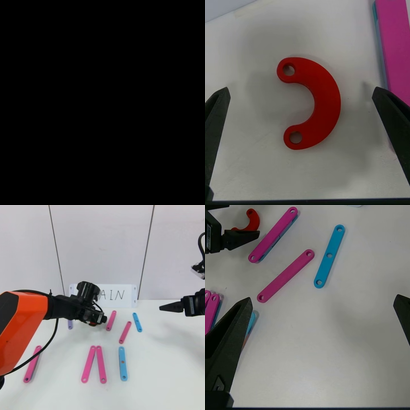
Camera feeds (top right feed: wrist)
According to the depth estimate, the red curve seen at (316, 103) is 5 inches from the camera.
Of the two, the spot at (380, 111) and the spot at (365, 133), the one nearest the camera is the spot at (380, 111).
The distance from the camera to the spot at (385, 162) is 6 inches.
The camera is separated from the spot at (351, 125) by 6 inches.
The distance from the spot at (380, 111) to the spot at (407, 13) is 3 inches.
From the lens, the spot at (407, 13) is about 5 inches away.
